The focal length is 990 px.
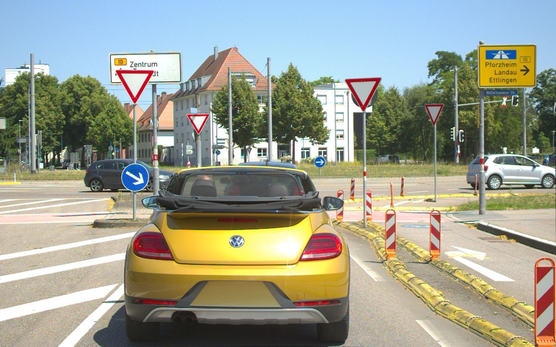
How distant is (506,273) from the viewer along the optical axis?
1333 cm

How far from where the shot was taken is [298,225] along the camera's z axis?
749cm

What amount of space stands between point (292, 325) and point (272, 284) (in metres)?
0.35

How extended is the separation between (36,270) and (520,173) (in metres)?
29.8

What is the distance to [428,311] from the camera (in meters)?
10.0

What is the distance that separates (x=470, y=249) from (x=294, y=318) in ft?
32.7

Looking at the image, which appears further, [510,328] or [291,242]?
[510,328]

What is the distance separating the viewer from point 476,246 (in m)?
17.3

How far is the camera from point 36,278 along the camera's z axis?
12.6m

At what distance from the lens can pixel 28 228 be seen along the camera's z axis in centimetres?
2220

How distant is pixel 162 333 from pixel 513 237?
12995 millimetres

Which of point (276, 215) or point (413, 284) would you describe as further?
point (413, 284)

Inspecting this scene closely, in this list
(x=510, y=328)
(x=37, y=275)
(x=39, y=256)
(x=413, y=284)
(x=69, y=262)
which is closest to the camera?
(x=510, y=328)

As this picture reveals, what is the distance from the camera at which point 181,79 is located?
25.6 meters

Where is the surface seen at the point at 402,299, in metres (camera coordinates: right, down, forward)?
(1.37, 1.40, 10.73)

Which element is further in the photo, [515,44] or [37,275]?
[515,44]

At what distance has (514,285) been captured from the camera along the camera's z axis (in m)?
12.0

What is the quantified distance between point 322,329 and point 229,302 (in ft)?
2.33

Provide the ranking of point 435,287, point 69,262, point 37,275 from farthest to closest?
point 69,262
point 37,275
point 435,287

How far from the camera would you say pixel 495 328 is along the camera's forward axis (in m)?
8.39

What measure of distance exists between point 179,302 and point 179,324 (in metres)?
0.26

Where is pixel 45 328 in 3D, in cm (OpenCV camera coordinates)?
(-205, 140, 883)

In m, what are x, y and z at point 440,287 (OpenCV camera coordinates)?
(1.96, 1.39, 11.84)
